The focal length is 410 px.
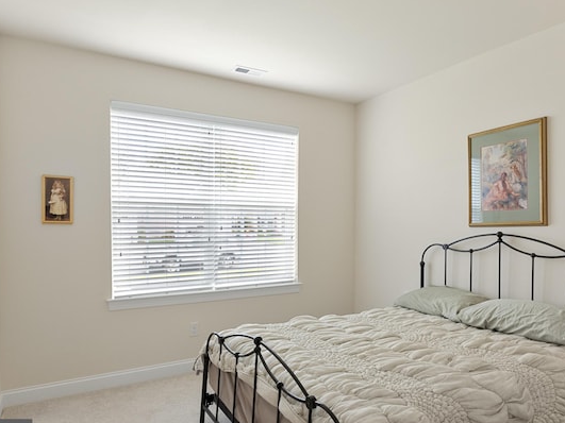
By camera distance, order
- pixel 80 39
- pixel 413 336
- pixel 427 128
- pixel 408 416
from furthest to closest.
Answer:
pixel 427 128
pixel 80 39
pixel 413 336
pixel 408 416

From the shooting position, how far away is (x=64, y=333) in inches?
126

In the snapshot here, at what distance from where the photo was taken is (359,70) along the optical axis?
3.61 m

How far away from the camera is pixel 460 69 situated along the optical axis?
341 cm

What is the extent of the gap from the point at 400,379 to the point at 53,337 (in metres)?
2.65

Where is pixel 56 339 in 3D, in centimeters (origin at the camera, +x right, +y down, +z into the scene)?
(-171, 98, 318)

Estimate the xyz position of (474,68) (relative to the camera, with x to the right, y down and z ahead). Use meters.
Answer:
(1.56, -1.16, 3.29)

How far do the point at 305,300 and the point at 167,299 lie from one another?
56.5 inches

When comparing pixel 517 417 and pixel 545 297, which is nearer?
pixel 517 417

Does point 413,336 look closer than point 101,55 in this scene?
Yes

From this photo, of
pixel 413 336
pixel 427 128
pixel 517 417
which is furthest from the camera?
pixel 427 128

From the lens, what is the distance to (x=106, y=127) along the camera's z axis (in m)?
3.38

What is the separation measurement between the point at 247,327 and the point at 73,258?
157cm

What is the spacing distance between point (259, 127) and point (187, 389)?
2435 mm

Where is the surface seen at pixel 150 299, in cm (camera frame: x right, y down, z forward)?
(-111, 74, 350)

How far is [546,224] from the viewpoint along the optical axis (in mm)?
2772

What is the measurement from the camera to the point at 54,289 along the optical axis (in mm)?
3180

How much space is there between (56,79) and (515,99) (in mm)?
3459

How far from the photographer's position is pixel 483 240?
10.5 feet

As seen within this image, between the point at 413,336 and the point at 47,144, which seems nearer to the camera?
the point at 413,336

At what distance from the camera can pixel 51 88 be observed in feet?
10.5

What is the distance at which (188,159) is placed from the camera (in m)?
3.72

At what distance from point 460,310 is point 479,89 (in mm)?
1762
